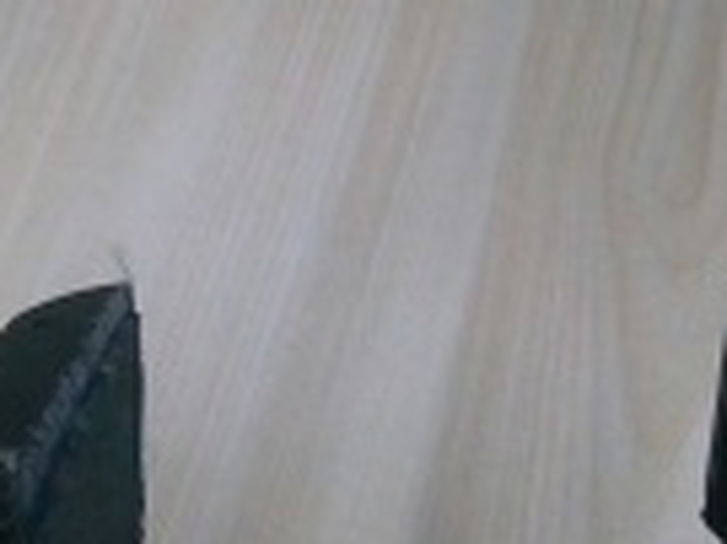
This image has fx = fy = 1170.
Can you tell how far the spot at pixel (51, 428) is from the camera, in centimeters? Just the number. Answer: 7.9
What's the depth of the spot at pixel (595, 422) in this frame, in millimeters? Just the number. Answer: 202
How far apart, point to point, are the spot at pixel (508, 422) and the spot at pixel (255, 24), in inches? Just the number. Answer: 4.4
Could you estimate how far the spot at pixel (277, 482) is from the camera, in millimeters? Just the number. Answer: 200
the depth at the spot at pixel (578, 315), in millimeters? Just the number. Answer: 214
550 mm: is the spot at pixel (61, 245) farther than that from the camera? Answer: No
